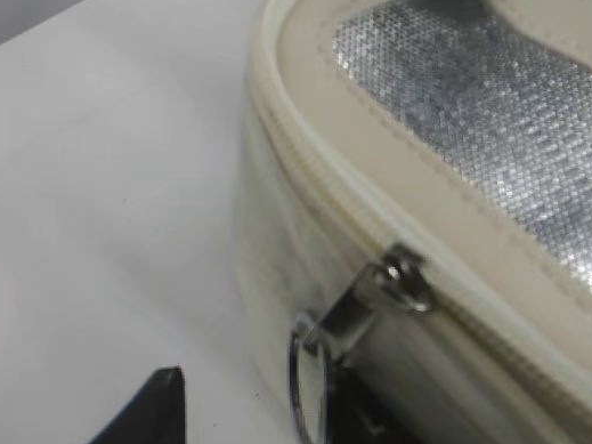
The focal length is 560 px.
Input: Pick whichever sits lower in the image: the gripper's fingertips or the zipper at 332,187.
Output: the gripper's fingertips
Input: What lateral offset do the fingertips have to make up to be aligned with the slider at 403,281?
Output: right: 2.3 cm
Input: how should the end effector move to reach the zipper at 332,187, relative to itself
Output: right: 1.3 cm, up: 4.9 cm, back: 0.8 cm
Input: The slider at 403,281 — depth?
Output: 8.8 cm
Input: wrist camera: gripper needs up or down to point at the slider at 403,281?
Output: up
